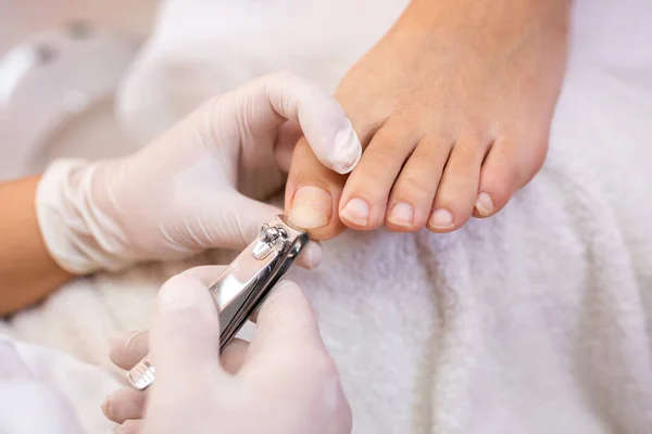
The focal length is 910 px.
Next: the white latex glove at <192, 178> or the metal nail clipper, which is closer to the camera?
The metal nail clipper.
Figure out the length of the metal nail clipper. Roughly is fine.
~9 cm.
